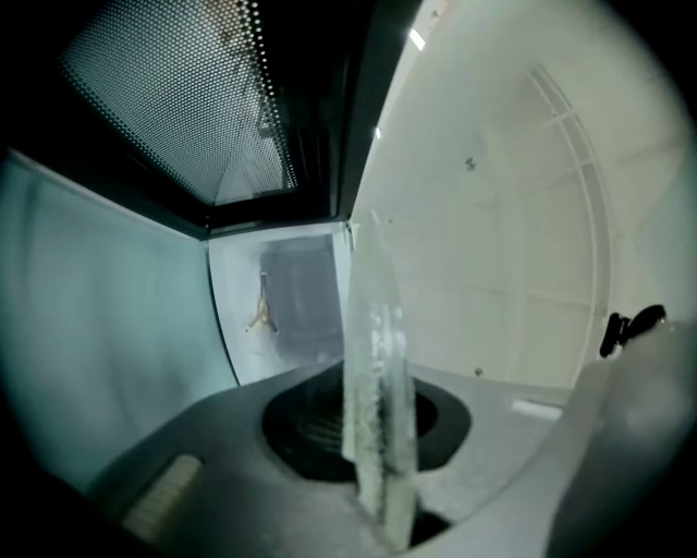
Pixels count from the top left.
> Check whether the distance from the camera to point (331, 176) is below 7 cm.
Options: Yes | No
No
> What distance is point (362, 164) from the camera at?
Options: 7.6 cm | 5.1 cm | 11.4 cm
11.4 cm
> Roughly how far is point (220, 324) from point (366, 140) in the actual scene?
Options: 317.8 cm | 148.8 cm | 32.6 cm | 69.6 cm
32.6 cm
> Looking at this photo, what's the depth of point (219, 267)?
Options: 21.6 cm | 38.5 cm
21.6 cm
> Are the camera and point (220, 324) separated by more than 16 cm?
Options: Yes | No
Yes
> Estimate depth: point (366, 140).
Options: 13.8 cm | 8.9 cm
8.9 cm
